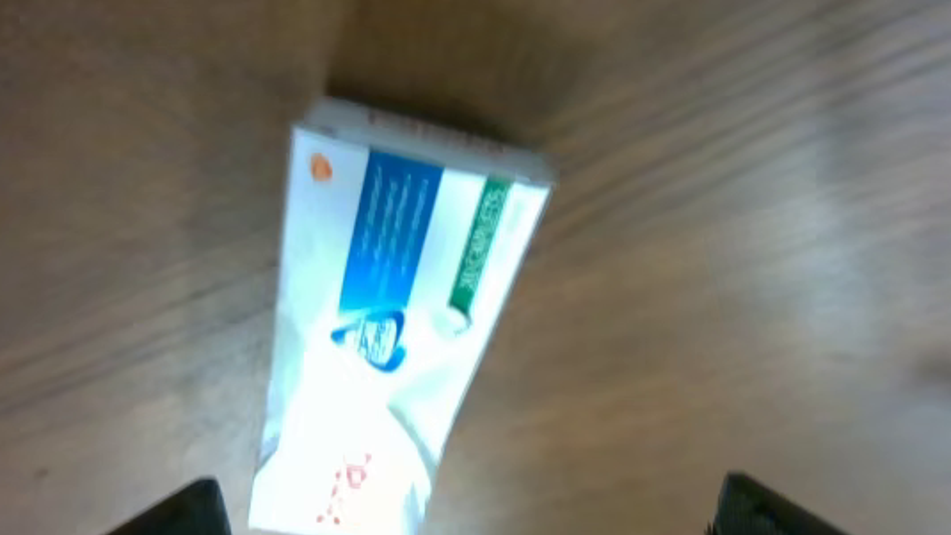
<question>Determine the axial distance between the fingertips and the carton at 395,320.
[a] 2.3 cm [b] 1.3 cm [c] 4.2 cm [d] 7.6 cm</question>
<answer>c</answer>
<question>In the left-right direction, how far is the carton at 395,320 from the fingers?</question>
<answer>1.7 cm to the left</answer>
